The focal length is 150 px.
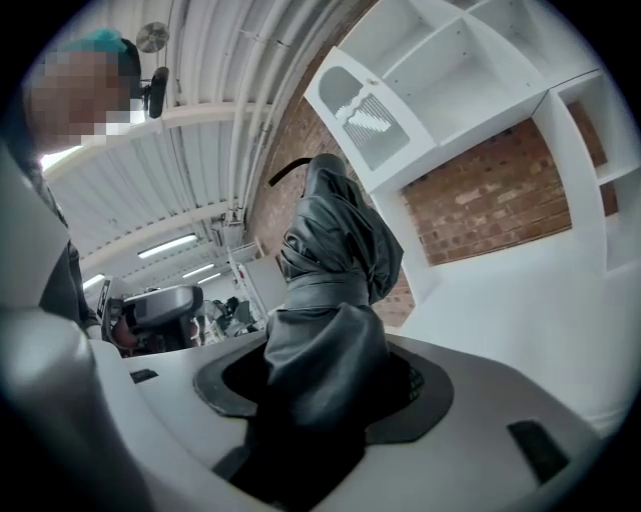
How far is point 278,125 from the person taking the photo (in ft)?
3.940

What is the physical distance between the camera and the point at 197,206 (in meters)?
2.166

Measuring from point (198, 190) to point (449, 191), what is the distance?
2.901 meters

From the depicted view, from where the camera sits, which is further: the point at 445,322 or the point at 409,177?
the point at 409,177

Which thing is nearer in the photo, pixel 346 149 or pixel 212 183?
pixel 346 149

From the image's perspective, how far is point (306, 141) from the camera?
1035 millimetres

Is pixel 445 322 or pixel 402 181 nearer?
pixel 445 322

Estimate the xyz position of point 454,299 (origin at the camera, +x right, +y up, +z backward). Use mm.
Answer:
(508, -156, -457)

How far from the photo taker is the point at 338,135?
519 millimetres

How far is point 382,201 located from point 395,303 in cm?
76.3

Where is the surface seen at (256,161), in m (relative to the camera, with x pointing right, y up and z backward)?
(-0.756, 1.144, -1.507)

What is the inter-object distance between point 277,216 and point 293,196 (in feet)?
1.648

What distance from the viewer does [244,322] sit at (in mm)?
2066

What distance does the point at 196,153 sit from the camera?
1.264 meters

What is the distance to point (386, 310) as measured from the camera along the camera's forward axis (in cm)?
109.0

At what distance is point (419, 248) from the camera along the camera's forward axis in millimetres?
641

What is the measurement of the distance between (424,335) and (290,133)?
1.683 meters

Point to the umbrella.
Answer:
(336,280)
